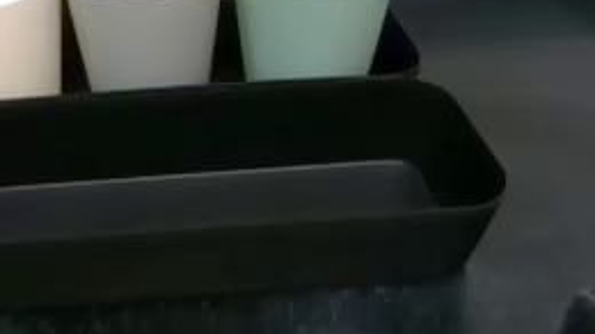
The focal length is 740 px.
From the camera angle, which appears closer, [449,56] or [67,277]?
[67,277]

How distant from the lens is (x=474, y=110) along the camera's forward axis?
40.8 centimetres

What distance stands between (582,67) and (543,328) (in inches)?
8.09

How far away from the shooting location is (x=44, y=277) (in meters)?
0.268

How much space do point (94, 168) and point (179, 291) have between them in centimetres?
8.8

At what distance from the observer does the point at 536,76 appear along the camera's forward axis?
0.439m

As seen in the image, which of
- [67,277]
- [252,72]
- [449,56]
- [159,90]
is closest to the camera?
[67,277]

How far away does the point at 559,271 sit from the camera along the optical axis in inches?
12.53

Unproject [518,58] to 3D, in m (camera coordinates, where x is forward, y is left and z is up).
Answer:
(0.456, -0.126, 0.065)

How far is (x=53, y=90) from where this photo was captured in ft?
1.180

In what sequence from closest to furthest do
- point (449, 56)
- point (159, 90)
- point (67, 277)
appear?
point (67, 277)
point (159, 90)
point (449, 56)

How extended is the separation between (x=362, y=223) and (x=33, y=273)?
12.1cm

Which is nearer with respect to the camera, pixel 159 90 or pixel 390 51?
pixel 159 90

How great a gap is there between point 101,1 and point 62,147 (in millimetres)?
70

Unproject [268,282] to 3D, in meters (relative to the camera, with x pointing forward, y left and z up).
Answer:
(0.291, 0.012, -0.043)

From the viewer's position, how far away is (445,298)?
30.2 centimetres

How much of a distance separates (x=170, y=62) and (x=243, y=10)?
0.142ft

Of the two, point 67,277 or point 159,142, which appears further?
point 159,142

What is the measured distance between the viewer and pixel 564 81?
1.431ft

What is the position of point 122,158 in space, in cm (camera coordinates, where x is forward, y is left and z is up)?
(34.0, 8.2, 0.4)

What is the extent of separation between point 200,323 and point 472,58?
0.252m

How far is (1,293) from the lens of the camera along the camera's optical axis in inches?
10.59

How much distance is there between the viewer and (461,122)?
13.04 inches
